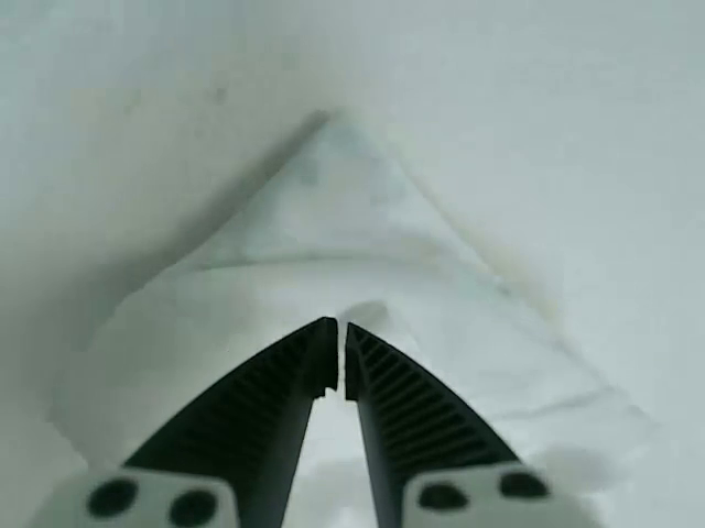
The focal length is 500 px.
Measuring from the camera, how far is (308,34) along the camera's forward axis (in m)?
0.205

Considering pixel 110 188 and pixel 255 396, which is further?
pixel 110 188

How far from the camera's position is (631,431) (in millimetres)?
212

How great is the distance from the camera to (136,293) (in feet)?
0.618

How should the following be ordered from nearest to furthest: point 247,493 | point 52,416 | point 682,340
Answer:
point 247,493, point 52,416, point 682,340

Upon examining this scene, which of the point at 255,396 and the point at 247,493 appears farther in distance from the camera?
the point at 255,396

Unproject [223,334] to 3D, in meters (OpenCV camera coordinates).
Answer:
(-0.054, 0.027, 0.191)

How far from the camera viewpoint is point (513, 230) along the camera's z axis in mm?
212

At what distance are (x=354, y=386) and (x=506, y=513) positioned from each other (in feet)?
0.177

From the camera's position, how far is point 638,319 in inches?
8.53

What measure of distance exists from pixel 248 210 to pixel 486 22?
13.2cm

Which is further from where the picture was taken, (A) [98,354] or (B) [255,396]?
(A) [98,354]

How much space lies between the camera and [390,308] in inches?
7.92

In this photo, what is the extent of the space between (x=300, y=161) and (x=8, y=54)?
0.383ft

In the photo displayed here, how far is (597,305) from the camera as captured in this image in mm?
214

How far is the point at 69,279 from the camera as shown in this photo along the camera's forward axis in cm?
18.5

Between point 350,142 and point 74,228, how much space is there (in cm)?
11.1

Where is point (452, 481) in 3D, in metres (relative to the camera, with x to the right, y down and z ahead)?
(0.013, 0.033, 0.075)

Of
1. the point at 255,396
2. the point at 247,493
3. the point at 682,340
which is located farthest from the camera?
the point at 682,340

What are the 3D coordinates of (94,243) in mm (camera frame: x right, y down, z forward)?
(-101, -8, 188)

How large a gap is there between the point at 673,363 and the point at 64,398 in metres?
0.247

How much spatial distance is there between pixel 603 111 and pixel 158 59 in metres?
0.189

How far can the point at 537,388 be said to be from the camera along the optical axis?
20.7 centimetres
